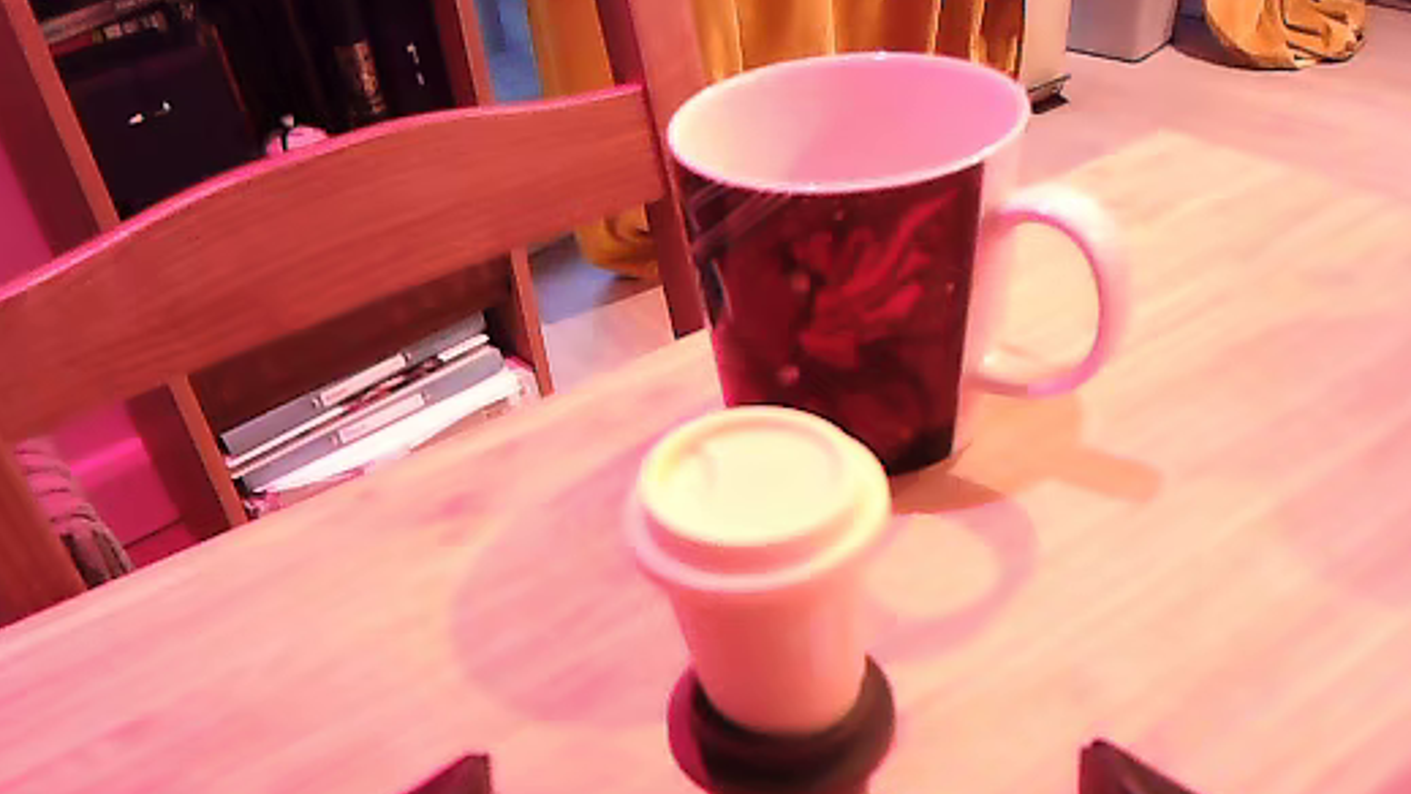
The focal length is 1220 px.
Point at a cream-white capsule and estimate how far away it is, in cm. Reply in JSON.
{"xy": [762, 561], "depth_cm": 15.8}
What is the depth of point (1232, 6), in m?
2.39
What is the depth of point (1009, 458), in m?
0.30
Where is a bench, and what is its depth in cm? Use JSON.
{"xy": [1322, 556], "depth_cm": 26.7}
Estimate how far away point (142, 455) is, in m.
1.45
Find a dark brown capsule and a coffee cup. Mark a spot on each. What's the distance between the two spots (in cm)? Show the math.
Dark brown capsule: at (781, 789), depth ≈ 18.2 cm
Coffee cup: at (849, 251), depth ≈ 25.9 cm
Offset in the image plane ≈ 9.8 cm
Depth offset = 25.9 - 18.2 = 7.7 cm
Total distance = sqrt(offset in the image plane^2 + depth offset^2) = sqrt(9.8^2 + 7.7^2) = 12.5 cm
